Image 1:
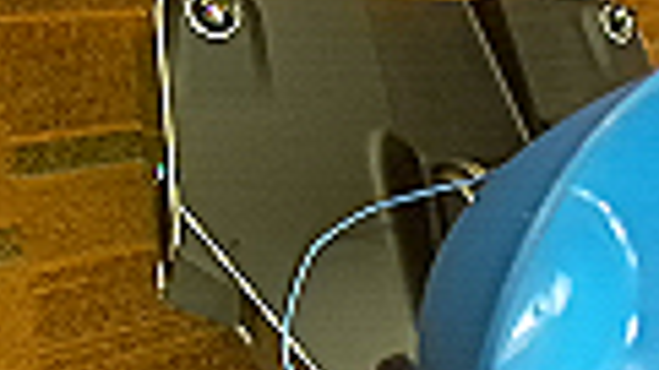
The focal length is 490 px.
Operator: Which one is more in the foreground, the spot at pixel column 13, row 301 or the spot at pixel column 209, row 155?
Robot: The spot at pixel column 209, row 155 is closest.
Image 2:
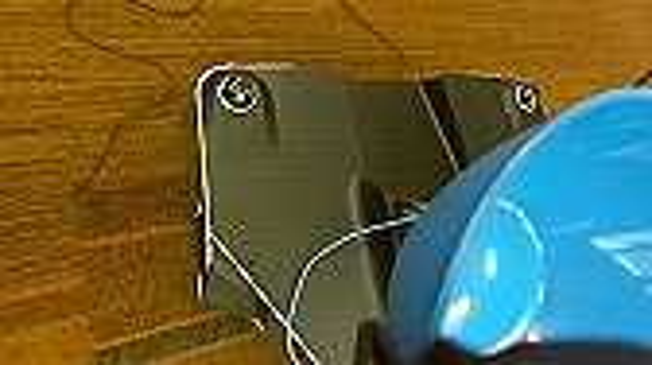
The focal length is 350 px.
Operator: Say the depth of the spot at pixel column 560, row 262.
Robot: 0.18 metres.
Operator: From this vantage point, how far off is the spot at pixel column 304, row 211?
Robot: I'd estimate 0.45 metres.
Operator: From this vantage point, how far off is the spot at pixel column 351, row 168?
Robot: About 0.49 metres from the camera.
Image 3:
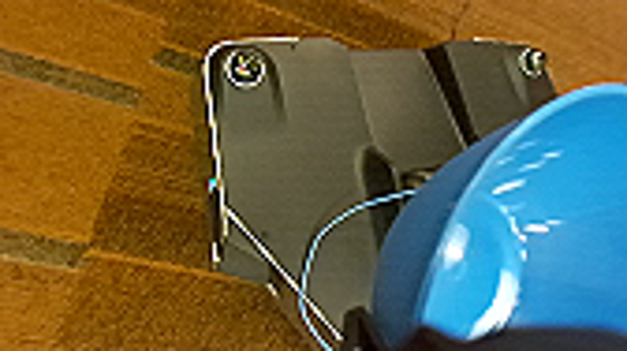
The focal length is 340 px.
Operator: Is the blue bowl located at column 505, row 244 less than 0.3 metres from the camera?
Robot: yes
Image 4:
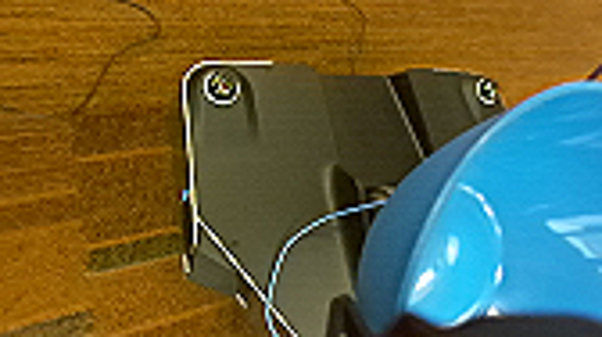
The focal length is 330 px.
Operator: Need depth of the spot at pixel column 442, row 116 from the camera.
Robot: I'd estimate 0.60 metres.
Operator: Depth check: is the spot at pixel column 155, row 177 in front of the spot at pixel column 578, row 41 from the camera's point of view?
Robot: yes
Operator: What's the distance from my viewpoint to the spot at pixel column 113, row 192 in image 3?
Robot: Depth: 0.66 metres.
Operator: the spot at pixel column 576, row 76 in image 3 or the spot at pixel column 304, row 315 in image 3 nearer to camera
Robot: It looks like the spot at pixel column 304, row 315 in image 3 is nearer.
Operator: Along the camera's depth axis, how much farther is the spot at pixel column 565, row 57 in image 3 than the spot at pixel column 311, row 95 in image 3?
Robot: I'd say 0.63 metres.
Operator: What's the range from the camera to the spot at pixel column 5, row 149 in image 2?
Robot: Looks like 0.65 metres.
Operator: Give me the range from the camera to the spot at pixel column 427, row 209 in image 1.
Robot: It's about 0.47 metres away.
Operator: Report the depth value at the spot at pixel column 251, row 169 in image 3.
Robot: The camera is 0.43 metres from the spot at pixel column 251, row 169 in image 3.
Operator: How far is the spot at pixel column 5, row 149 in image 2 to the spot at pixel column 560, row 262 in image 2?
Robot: Straight line: 0.86 metres.
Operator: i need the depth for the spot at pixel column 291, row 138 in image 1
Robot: About 0.47 metres from the camera.
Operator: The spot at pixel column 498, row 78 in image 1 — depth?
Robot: Depth: 0.63 metres.
